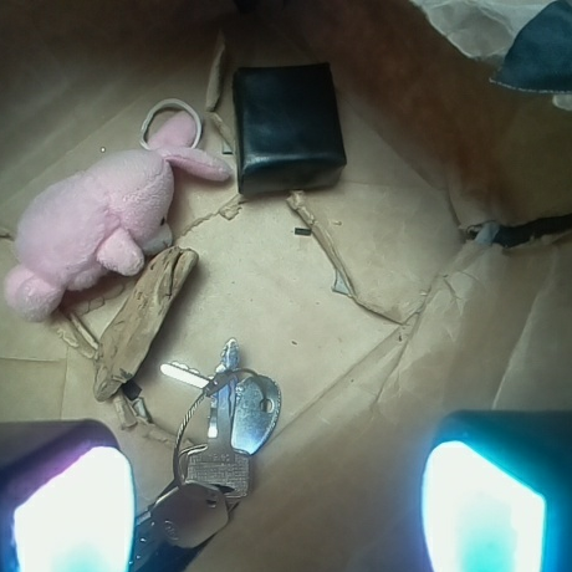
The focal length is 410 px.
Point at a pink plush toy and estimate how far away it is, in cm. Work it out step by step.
Pixel: (97, 223)
Edge pixels: (82, 172), (138, 270)
Size in the image = sqrt((138 - 82)**2 + (270 - 172)**2) = 113 px
True size ~ 4.2 cm
Distance from the camera = focal length * true size / size in the image = 410 * 4.2 / 113 = 15.2 cm
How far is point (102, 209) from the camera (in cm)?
14.5
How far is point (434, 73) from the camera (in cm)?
16.1
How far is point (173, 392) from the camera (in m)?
0.168
